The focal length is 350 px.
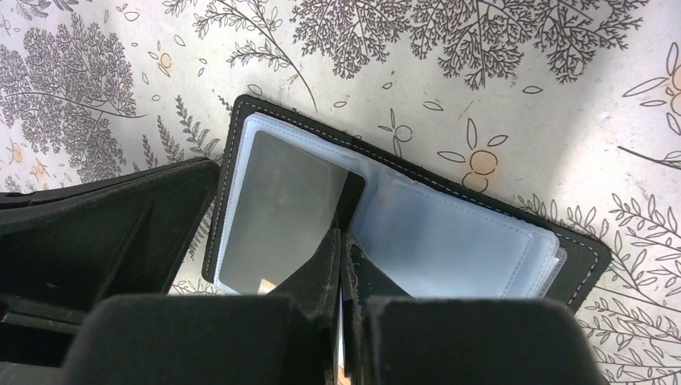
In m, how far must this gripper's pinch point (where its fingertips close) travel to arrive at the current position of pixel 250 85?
0.082

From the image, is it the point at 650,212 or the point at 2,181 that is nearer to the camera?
the point at 650,212

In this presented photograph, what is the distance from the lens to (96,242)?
0.137 metres

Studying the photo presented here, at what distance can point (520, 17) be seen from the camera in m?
0.111

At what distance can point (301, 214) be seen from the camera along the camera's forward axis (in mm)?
156

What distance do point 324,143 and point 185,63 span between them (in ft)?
0.293

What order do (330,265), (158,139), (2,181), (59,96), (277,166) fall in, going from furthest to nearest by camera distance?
1. (2,181)
2. (59,96)
3. (158,139)
4. (277,166)
5. (330,265)

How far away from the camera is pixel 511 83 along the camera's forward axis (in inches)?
4.59

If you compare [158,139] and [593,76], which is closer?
[593,76]

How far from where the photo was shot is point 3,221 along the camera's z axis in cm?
11.8

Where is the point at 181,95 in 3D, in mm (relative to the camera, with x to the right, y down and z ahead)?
(-84, -52, 179)

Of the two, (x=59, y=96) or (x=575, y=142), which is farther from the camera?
(x=59, y=96)

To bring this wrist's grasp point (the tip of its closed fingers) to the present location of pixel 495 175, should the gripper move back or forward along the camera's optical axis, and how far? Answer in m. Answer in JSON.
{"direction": "back", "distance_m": 0.024}

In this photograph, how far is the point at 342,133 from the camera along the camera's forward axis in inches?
5.70

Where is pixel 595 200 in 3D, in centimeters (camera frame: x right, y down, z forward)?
(8.4, 0.1, 11.4)

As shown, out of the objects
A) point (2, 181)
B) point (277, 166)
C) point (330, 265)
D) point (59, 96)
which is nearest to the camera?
point (330, 265)

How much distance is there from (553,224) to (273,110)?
11.9 centimetres

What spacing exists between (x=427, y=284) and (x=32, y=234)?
5.77 inches

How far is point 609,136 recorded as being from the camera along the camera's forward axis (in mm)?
109

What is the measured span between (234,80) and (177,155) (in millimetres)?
58

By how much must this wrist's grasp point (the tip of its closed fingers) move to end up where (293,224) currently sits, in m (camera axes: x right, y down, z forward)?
(-0.022, -0.006, 0.010)

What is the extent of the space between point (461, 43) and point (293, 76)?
0.227 feet

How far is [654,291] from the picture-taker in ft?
0.371

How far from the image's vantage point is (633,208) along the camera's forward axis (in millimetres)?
110

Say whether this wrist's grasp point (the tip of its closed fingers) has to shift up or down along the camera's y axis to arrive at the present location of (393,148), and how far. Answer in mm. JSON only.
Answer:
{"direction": "up", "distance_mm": 37}

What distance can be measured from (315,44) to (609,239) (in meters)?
0.130

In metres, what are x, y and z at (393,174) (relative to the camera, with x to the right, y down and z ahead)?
(0.019, -0.009, 0.135)
